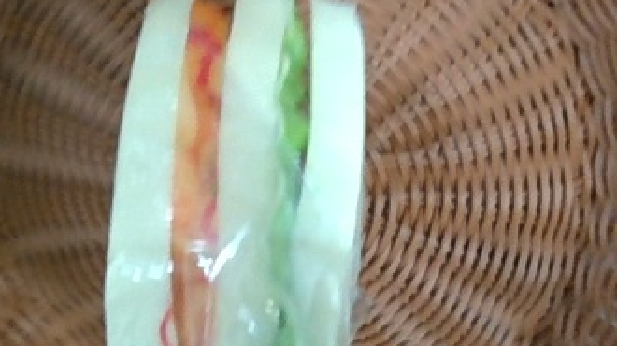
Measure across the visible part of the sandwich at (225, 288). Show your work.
True size ≈ 3.9 cm
Edge pixels: (105, 282), (351, 296)
Size in pixels = √((351 − 105)² + (296 − 282)²) = 246 px
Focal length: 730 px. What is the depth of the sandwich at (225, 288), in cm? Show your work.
Depth = focal length × true size ÷ size in pixels = 730 × 3.9 ÷ 246 = 11.6 cm
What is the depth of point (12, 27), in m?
0.246
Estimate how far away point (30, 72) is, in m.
0.251
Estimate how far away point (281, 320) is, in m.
0.114
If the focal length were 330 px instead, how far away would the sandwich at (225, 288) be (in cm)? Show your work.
Depth = focal length × true size ÷ size in pixels = 330 × 3.9 ÷ 246 = 5.2 cm
